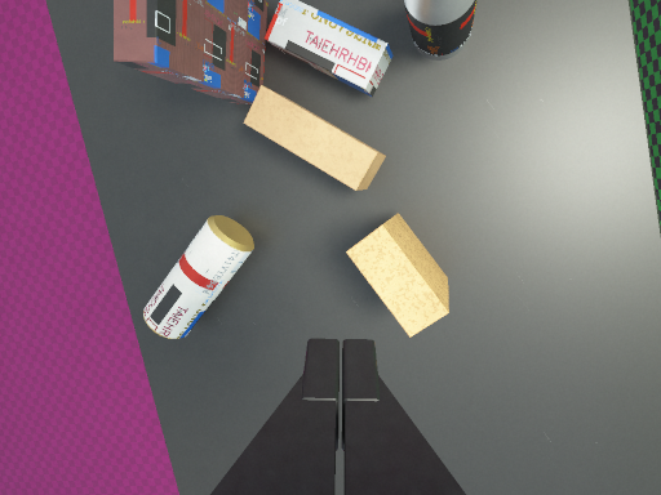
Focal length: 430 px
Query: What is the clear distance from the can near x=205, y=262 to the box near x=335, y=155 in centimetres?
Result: 9.5
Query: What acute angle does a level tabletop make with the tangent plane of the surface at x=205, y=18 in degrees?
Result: 90
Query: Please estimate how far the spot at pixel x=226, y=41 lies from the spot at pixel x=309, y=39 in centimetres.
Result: 6.9
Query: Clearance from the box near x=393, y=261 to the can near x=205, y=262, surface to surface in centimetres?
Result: 11.5
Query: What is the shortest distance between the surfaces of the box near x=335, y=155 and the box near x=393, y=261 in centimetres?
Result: 3.6
